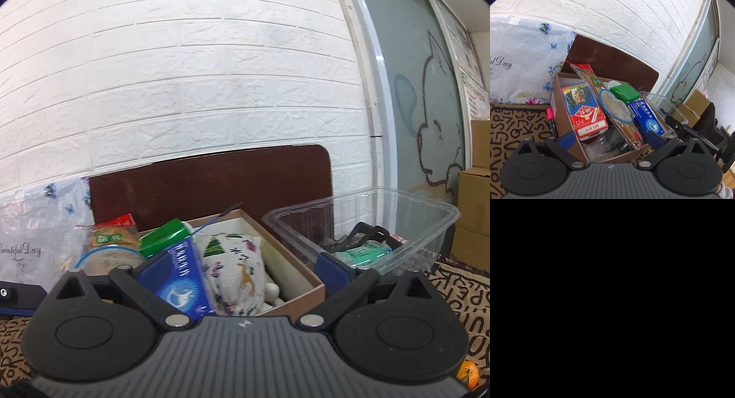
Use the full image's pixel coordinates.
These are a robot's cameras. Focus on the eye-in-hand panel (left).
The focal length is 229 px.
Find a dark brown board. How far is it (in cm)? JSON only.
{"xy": [214, 184], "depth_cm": 39.8}
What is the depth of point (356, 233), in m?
0.344
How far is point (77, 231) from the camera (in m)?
0.331
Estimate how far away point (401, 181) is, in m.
0.590
